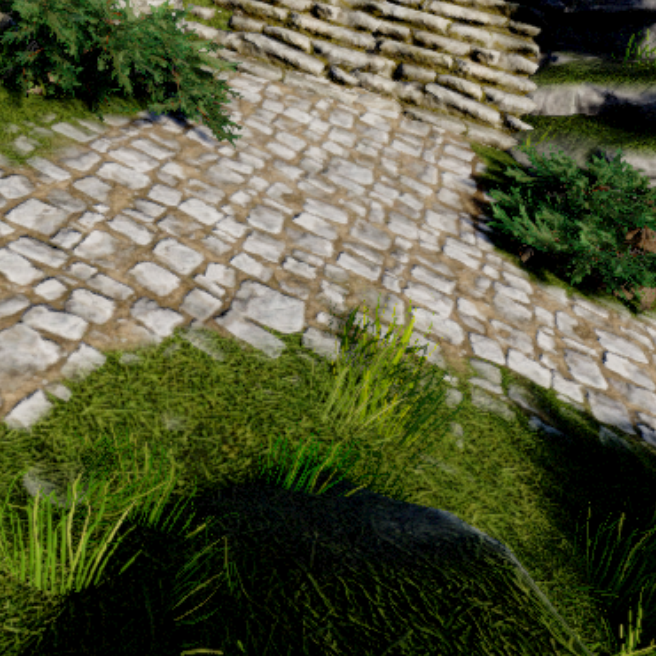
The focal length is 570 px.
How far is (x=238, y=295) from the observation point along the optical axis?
3.88m

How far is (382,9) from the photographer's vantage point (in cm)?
775

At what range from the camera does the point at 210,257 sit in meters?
4.05

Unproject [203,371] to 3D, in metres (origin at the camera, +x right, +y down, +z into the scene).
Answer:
(-0.73, 0.24, 3.27)

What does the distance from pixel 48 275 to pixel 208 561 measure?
6.60 ft

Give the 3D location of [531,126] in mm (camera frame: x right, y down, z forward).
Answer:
(2644, -2699, 7636)

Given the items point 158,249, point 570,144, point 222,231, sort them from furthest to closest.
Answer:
1. point 570,144
2. point 222,231
3. point 158,249

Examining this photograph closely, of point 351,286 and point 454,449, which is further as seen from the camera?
point 351,286

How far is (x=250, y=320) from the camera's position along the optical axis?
374 centimetres

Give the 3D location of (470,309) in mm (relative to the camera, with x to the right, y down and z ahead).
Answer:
(1134, -188, 4900)

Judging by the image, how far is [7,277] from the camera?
3135mm

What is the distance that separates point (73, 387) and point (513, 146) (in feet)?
21.3

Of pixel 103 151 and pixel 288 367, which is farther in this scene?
pixel 103 151

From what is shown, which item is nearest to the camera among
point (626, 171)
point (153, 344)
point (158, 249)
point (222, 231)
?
point (153, 344)

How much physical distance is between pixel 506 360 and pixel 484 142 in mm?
4047

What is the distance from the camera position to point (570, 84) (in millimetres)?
7810

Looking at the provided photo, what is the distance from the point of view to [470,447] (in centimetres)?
369

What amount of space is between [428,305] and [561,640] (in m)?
2.98

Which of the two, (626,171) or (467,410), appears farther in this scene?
(626,171)

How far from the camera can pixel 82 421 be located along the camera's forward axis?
277cm

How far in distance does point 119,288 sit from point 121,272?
0.55 feet

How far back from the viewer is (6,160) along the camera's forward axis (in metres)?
3.94

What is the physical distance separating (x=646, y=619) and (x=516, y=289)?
2.86 meters
